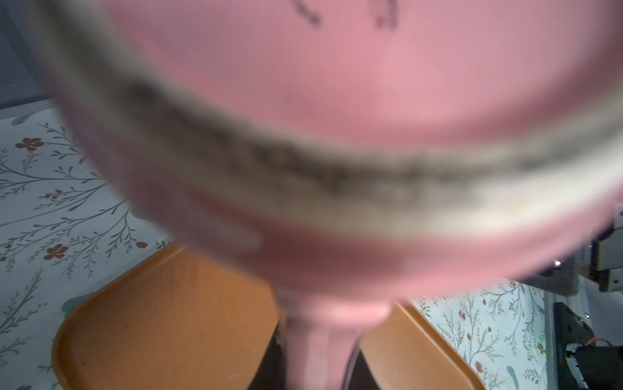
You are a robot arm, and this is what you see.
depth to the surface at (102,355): 18cm
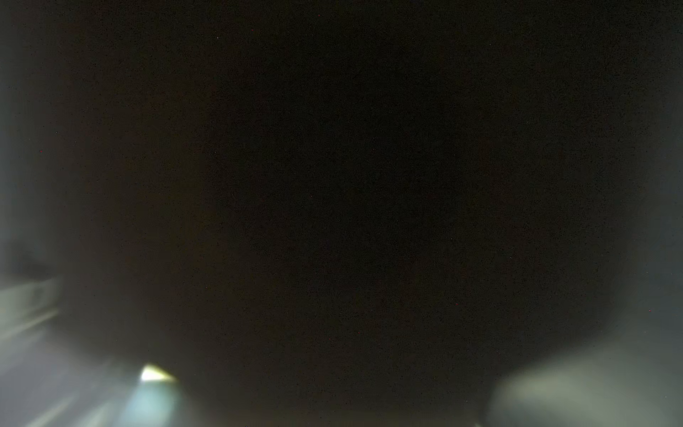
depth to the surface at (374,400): 9cm
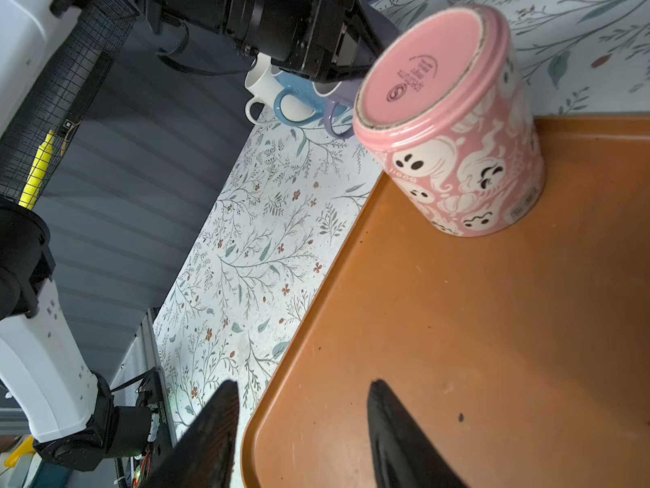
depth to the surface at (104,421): 36cm
